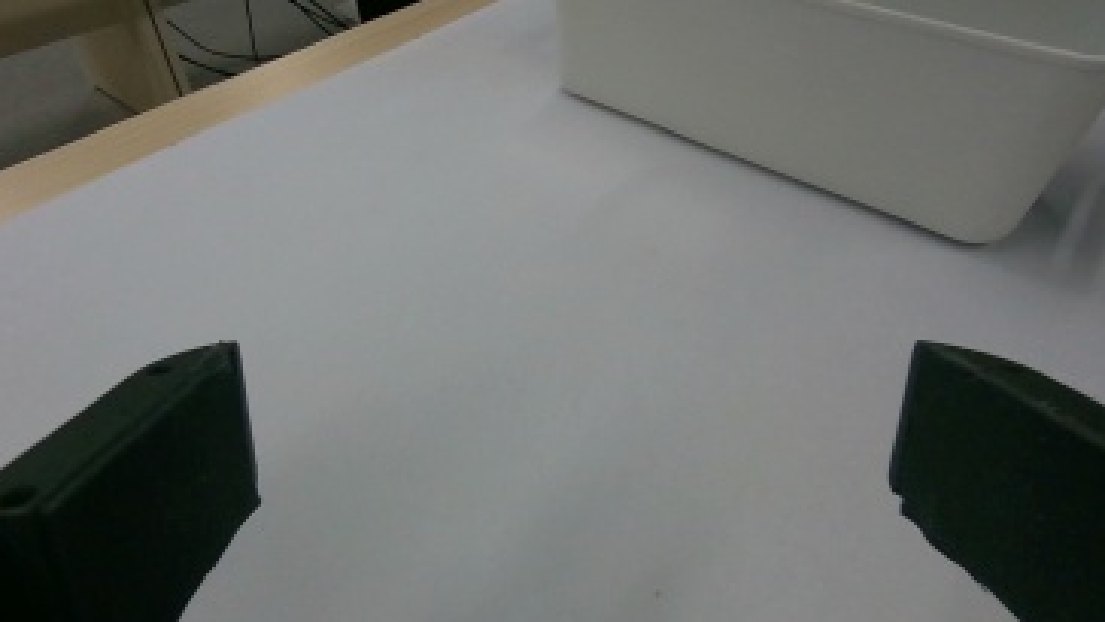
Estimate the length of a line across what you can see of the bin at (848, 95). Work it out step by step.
Actual size ≈ 26.0 cm
Opposite edges: (559, 30), (1095, 119)
Apparent size = √((1095 − 559)² + (119 − 30)²) = 543 px
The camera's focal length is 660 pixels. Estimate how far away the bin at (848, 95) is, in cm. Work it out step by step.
Depth = focal length × actual size ÷ apparent size = 660 × 26.0 ÷ 543 = 31.6 cm
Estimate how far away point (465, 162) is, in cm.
37.4
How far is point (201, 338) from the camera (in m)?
0.27
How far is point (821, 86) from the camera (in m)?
0.31
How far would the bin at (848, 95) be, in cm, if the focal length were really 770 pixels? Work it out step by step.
Depth = focal length × actual size ÷ apparent size = 770 × 26.0 ÷ 543 = 36.9 cm
